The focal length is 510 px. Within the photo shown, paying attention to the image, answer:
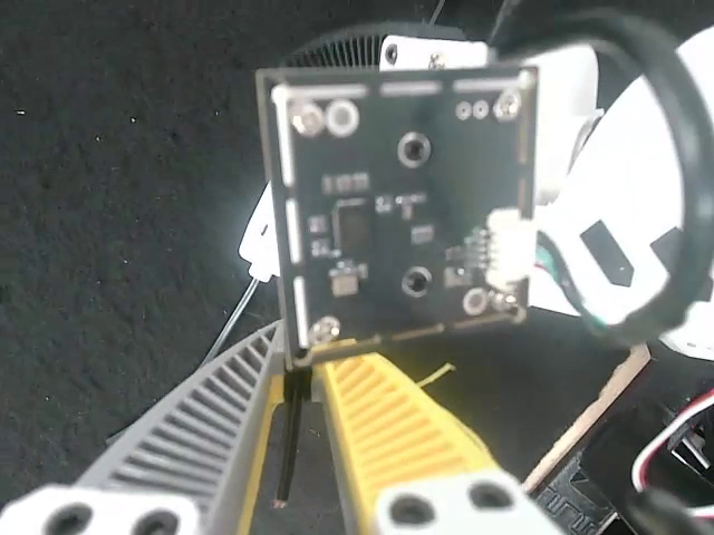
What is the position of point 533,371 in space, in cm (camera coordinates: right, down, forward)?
(10.0, 5.9, 26.8)

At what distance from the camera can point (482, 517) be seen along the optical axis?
69mm

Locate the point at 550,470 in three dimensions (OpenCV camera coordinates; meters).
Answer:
(0.108, 0.110, 0.266)

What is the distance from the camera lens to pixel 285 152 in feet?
0.210

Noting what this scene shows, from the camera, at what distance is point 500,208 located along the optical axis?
0.239 ft

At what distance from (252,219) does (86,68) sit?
0.131 metres

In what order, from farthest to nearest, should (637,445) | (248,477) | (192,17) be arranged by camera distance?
(192,17) > (637,445) > (248,477)

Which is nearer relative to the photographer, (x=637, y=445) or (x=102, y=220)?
(x=637, y=445)

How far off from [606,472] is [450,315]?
0.765 feet

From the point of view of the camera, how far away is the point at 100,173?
0.291 meters

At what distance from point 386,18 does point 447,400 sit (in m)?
0.208

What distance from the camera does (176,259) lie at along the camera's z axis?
28.7cm

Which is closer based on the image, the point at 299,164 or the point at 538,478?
the point at 299,164

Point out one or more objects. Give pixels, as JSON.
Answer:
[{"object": "thin black cord", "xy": [287, 447]}]

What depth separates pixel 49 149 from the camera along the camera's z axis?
29.5cm

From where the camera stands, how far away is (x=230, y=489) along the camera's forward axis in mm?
80

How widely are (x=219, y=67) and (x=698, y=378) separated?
0.985ft

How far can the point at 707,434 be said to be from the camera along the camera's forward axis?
0.816 ft
